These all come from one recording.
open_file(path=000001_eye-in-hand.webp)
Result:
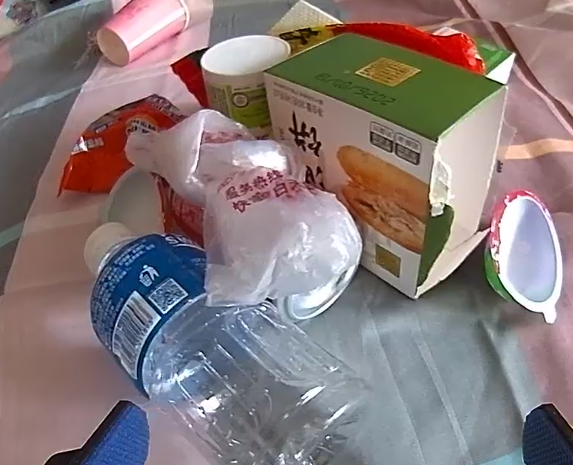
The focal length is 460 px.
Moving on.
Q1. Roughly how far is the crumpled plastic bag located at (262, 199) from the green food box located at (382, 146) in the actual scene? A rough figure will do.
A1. about 53 millimeters

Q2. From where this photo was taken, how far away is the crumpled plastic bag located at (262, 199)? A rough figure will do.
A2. about 163 millimeters

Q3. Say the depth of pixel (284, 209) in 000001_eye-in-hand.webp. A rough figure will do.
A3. about 156 millimeters

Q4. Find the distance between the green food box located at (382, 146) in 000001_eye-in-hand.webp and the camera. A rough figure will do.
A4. about 178 millimeters

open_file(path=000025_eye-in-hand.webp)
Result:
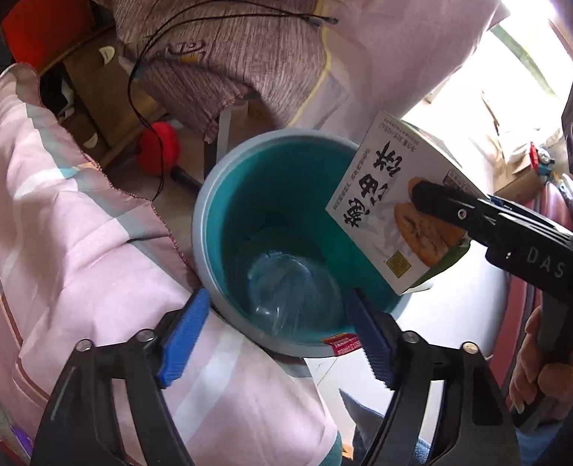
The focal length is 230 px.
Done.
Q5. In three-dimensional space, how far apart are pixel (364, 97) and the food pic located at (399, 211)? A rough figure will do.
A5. about 358 millimeters

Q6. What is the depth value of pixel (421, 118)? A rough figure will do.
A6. about 1022 millimeters

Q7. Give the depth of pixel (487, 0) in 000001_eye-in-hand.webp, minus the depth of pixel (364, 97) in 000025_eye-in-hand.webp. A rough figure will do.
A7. 80 millimeters

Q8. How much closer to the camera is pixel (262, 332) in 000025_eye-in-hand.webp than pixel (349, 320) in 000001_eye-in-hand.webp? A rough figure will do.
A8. 56 millimeters

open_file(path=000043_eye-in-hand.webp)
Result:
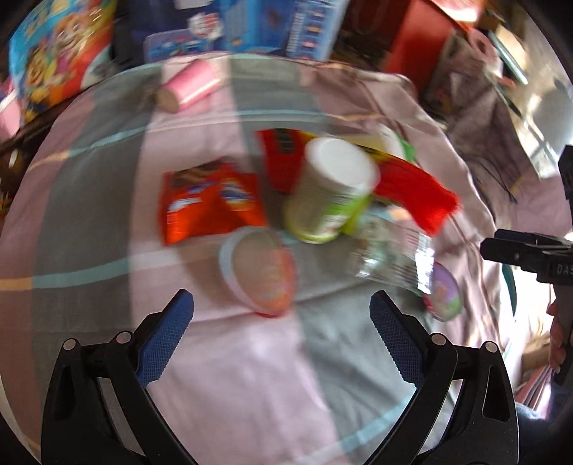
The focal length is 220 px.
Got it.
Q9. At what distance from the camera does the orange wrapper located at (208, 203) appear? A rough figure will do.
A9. about 169 millimeters

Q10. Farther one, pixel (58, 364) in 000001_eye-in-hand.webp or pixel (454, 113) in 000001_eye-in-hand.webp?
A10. pixel (58, 364) in 000001_eye-in-hand.webp

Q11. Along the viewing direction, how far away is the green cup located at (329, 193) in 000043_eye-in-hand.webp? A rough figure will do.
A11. about 144 millimeters

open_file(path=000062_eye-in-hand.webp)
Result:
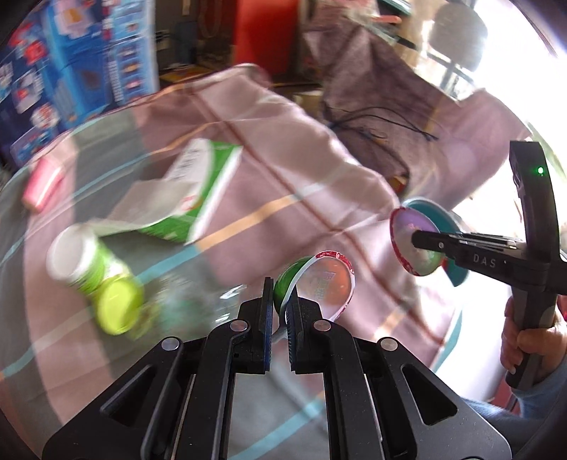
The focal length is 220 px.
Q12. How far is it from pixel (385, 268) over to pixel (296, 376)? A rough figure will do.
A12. about 159 millimeters

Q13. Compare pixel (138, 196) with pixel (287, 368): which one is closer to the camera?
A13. pixel (287, 368)

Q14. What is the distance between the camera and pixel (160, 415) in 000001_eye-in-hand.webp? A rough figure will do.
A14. about 197 millimeters

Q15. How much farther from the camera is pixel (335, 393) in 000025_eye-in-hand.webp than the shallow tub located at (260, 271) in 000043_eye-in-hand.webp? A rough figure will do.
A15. 370 millimeters

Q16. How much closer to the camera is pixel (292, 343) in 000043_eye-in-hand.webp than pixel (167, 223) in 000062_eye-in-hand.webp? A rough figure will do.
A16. 48 millimeters

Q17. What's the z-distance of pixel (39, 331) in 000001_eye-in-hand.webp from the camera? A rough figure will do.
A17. about 235 millimeters

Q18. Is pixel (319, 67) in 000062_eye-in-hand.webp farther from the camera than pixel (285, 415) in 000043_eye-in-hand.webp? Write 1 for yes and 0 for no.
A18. 1

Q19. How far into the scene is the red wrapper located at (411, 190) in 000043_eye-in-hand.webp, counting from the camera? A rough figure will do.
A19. about 173 millimeters

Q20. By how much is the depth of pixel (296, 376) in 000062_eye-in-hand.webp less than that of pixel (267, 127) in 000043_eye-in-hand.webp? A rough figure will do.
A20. 118 millimeters

